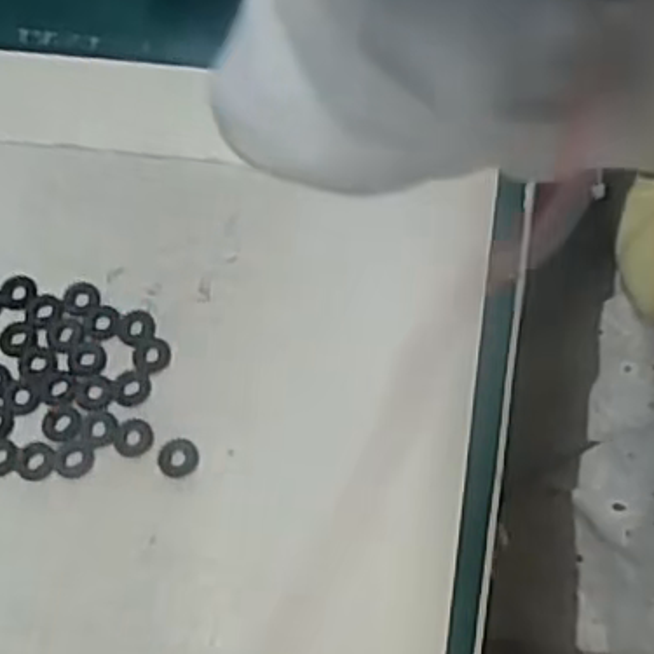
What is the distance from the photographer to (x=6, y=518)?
27.7cm

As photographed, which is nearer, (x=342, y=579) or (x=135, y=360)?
(x=342, y=579)

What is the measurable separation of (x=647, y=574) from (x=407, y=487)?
12.3cm

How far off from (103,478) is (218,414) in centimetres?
3.4

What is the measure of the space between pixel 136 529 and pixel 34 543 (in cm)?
2.7

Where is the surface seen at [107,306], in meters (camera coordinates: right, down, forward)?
(-0.062, -0.006, 0.302)

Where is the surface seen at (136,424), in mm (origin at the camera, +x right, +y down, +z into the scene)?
(-51, 26, 285)

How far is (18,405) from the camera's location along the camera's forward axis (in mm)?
290

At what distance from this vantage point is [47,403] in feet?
0.952

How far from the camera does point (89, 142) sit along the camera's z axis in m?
0.330

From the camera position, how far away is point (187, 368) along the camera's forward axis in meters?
0.290

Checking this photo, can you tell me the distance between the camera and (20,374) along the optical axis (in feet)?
0.964

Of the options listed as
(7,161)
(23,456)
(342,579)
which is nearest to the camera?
(342,579)

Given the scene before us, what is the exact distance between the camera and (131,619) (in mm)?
262

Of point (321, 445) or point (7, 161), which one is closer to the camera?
point (321, 445)

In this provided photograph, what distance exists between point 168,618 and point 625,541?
15.5 cm

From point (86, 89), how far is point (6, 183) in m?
0.040

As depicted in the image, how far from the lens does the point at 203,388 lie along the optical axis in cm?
28.7

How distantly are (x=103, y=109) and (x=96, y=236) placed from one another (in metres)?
0.046

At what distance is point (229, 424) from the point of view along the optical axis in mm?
282

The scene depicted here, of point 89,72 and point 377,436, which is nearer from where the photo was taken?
point 377,436

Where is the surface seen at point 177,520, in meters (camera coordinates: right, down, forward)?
(-0.038, 0.050, 0.273)

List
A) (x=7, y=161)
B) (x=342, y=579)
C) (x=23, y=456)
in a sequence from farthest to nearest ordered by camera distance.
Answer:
(x=7, y=161)
(x=23, y=456)
(x=342, y=579)
